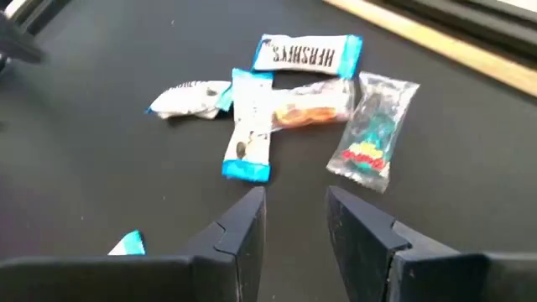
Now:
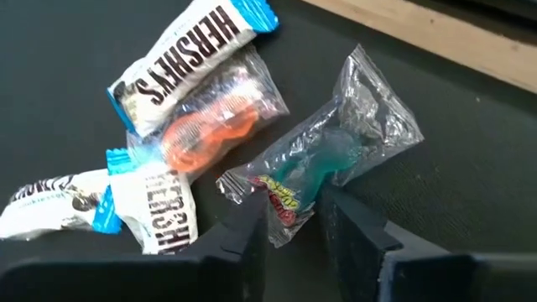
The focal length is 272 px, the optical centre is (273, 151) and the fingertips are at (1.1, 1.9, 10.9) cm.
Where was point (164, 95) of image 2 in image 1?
[280, 59]
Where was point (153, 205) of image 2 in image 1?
[255, 109]
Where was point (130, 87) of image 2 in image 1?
[271, 44]
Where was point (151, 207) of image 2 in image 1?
[254, 110]
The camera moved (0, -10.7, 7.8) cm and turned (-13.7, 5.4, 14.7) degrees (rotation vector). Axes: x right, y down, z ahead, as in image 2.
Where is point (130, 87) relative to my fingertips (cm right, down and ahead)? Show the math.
In image 1: (271, 44)
Lens distortion: small
Without the rotation = (271, 44) rotated by (13.7, -5.4, -14.7) degrees = (203, -33)
Parallax in y = -33 - 87 = -120 px
Pixels from centre = -33 - 151 = -184 px
Depth = (focal length * move down - pixels from centre * move ahead) / parallax = (272 * (-10.7) - (-184) * 7.8) / (-120) = (-2910.4 - (-1435.2)) / (-120) = -1475.2 / (-120) = 12.3 cm
Right of the camera = (x - centre x) * depth / focal length = (130 - 273) * 12.3 / 272 = -6.5 cm
Down from the camera = (y - centre y) * depth / focal length = (87 - 151) * 12.3 / 272 = -2.9 cm
Offset = (right, down, depth) - fingertips = (-6.5, -2.9, 12.3) - (1.1, 1.9, 10.9) = (-7.6, -4.8, 1.4) cm
Is that point where the fingertips would close? no
